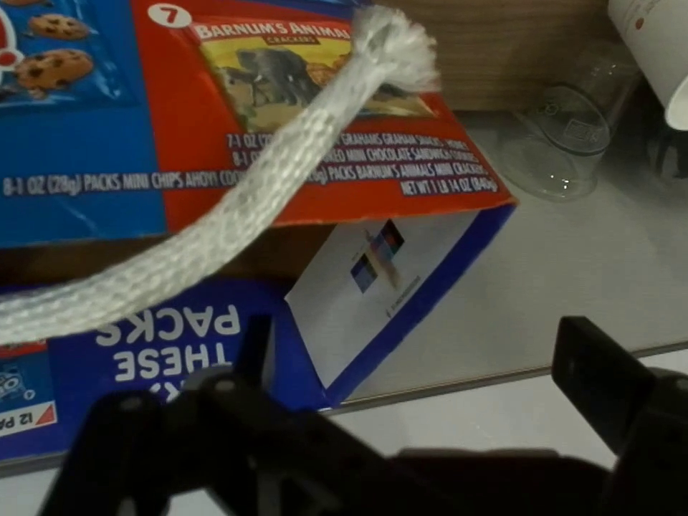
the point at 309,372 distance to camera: 11.5 in.
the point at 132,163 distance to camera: 5.2 in.
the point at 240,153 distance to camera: 5.7 in.
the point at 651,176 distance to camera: 21.8 in.
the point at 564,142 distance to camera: 18.5 in.
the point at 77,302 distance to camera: 4.9 in.
